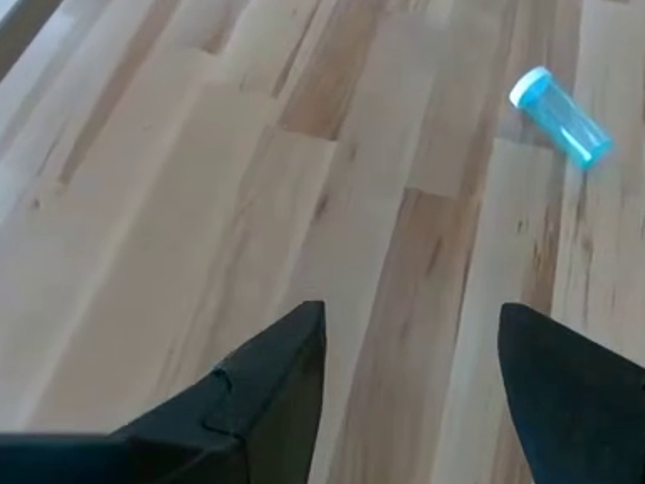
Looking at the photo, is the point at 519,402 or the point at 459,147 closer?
the point at 519,402

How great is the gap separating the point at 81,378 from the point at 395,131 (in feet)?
0.69

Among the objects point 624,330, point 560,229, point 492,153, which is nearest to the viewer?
point 624,330

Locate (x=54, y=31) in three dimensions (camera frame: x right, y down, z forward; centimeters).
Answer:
(-17.2, -13.6, 36.4)

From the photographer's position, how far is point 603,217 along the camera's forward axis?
0.29 meters

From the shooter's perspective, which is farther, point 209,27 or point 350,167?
point 209,27

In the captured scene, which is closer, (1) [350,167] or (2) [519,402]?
(2) [519,402]

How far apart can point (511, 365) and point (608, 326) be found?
19.9 cm

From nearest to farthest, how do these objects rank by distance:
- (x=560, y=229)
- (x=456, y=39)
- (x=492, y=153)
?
(x=560, y=229) < (x=492, y=153) < (x=456, y=39)

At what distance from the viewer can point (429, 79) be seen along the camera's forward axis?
1.107ft

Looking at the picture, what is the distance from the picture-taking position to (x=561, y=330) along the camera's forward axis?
0.292ft

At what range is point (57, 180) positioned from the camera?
1.024 feet

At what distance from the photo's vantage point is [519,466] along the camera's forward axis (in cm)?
23.7

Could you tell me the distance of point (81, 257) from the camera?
0.956ft

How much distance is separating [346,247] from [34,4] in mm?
171

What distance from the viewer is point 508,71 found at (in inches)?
13.31

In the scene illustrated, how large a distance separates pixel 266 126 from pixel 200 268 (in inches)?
3.72

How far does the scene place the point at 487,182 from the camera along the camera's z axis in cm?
30.2

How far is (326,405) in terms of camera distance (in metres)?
0.25

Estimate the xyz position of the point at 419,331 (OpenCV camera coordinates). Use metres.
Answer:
(0.048, 0.044, 0.266)

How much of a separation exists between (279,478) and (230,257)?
0.22m

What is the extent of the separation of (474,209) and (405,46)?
12.7 centimetres

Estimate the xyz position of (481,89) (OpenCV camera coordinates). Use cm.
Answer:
(10.0, -9.6, 33.2)
